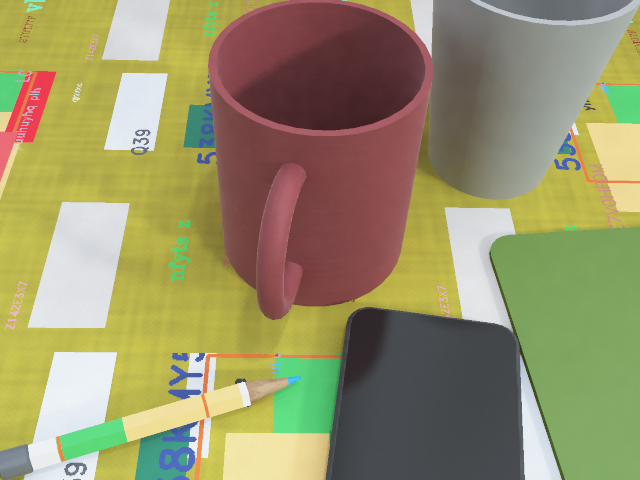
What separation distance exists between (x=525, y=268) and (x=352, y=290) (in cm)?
8.2

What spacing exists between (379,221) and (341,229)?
0.017 meters

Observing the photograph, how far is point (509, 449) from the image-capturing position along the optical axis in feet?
0.941

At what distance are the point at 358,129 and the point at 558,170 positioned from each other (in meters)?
0.173

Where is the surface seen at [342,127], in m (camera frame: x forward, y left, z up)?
(0.361, -0.011, 0.053)

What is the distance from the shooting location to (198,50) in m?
0.453

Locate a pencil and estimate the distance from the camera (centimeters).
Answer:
[135, 426], 28.5 centimeters

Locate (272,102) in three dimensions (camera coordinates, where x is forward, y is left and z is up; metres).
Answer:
(0.346, 0.021, 0.062)

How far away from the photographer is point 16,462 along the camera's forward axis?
0.275 metres

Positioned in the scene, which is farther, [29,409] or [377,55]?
[377,55]

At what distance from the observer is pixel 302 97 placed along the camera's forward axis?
13.77 inches

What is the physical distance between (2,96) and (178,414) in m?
0.228

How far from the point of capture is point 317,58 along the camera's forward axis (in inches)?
13.15

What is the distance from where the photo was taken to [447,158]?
375 millimetres

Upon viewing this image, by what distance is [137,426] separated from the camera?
28.5 centimetres

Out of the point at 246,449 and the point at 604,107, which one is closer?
the point at 246,449

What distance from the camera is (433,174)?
1.287 feet
